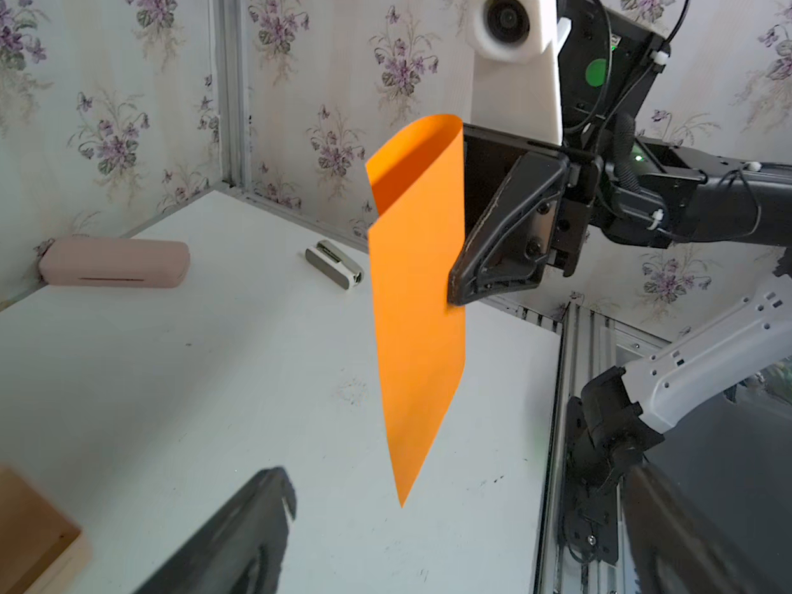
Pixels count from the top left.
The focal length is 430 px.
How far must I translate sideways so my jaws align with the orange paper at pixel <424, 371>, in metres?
0.013 m to the left.

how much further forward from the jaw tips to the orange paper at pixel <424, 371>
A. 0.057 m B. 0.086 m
A

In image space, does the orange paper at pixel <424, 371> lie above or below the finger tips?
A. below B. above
B

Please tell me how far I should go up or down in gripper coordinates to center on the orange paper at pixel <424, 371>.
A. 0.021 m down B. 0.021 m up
A

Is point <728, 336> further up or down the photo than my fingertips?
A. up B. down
A

